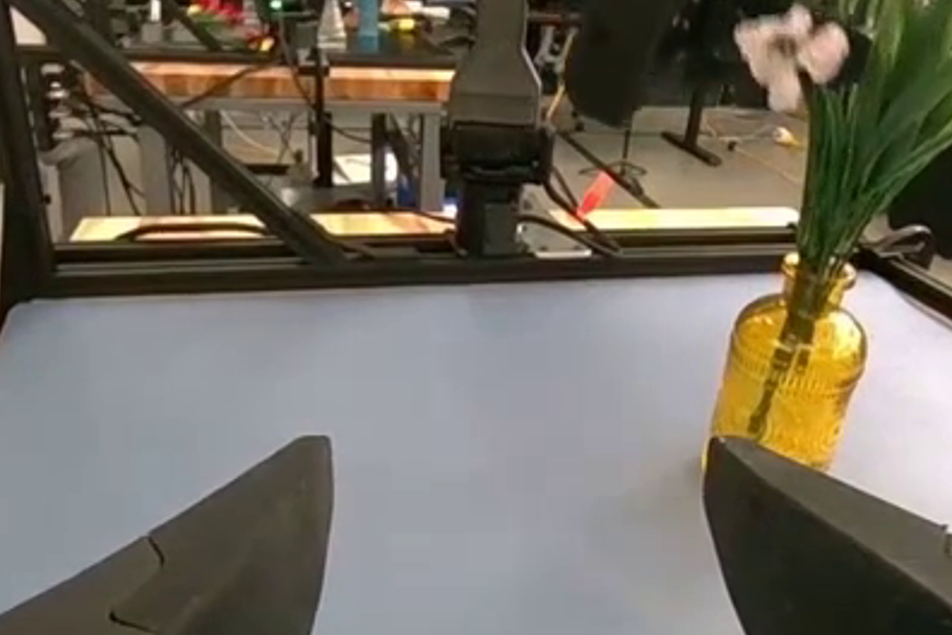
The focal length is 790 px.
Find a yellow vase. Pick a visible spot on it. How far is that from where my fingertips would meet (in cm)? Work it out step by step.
Where the fingertips would meet: pixel (544, 482), depth ≈ 10.9 cm
Yellow vase: pixel (792, 364), depth ≈ 38.6 cm
Ahead = object depth - fingertip depth = 38.6 - 10.9 = 27.7 cm
Right of the fingertips ≈ 14.9 cm
Down from the fingertips ≈ -1.1 cm
Total distance = √(ahead² + right² + down²) = √(27.7² + 14.9² + (-1.1)²) = 31.5 cm
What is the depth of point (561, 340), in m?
0.586
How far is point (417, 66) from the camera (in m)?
1.684
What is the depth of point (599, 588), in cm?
36.1
